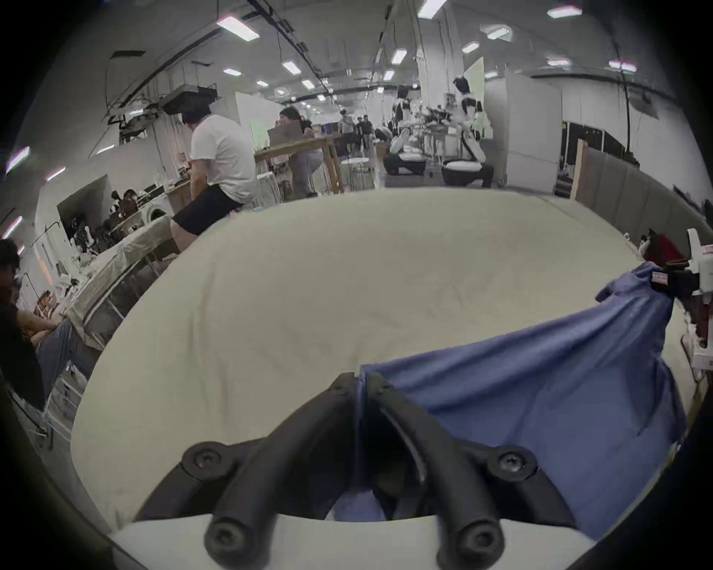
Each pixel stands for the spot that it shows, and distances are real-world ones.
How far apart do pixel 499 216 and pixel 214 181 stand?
57.78 inches

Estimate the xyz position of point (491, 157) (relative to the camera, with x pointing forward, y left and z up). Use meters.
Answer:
(2.491, -2.101, 2.006)

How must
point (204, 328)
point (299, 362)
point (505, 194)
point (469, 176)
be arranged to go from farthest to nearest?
point (469, 176) → point (505, 194) → point (204, 328) → point (299, 362)

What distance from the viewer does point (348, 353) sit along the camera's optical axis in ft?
0.89

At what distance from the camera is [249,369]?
26.0cm

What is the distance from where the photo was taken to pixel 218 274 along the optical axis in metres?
0.48

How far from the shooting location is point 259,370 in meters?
0.26

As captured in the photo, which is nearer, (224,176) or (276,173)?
(224,176)

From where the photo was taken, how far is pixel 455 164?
2.29 meters

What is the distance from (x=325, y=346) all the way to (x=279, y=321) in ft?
0.32

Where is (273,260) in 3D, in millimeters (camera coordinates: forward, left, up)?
(485, 202, 60)

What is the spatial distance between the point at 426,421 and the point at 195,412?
308mm

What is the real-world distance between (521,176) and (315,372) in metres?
3.49

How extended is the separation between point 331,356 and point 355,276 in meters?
0.17

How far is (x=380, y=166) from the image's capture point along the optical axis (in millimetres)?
3660

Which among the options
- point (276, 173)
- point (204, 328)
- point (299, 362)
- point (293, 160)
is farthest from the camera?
point (276, 173)

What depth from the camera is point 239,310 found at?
35.9 cm

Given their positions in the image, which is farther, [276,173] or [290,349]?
[276,173]

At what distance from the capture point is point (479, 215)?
0.57 meters

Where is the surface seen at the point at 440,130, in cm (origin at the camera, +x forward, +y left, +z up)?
(268.3, -136.3, 253.3)

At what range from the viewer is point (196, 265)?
1.796 feet

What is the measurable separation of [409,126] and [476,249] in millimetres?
3327

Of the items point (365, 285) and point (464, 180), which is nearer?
point (365, 285)
